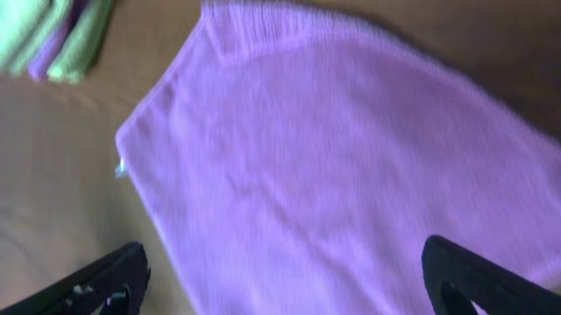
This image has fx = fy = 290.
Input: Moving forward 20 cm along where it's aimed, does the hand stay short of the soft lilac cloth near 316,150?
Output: no
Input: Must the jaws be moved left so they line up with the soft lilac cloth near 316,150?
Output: no
